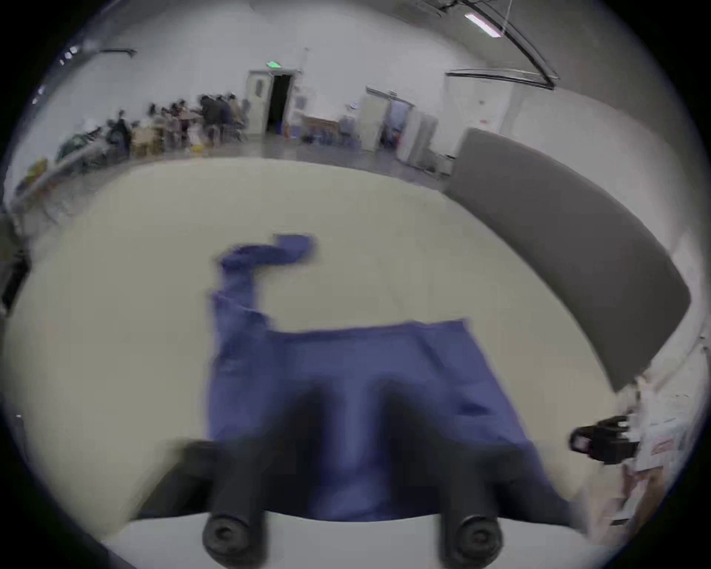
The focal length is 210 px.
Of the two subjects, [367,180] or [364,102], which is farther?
[364,102]

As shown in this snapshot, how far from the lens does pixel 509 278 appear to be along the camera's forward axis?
1.931 ft

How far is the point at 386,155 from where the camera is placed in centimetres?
641.5

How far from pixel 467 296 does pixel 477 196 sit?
886 mm

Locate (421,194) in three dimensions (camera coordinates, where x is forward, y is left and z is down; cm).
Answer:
(104.5, -36.2, -49.8)

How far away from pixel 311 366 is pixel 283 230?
32.4 centimetres

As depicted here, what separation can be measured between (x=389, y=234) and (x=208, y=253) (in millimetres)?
441

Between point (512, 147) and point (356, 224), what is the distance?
969mm

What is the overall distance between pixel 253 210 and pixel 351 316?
0.389 m

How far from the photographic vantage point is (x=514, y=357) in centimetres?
33.3

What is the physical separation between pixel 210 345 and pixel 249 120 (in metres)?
7.238

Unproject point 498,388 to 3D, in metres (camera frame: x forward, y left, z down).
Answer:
(0.267, -0.234, 0.169)

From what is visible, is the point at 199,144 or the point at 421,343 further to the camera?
the point at 199,144

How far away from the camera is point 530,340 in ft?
1.258

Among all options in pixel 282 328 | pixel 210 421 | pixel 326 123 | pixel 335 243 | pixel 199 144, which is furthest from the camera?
pixel 326 123

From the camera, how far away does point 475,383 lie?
0.870 feet

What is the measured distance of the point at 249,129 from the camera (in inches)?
184.95

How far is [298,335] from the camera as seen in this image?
0.891ft

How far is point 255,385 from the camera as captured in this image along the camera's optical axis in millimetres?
207

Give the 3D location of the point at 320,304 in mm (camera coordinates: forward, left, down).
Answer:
(323, 54, 29)

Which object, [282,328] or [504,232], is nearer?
[282,328]

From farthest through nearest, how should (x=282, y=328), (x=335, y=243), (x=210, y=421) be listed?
(x=335, y=243), (x=282, y=328), (x=210, y=421)

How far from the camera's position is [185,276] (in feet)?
0.936
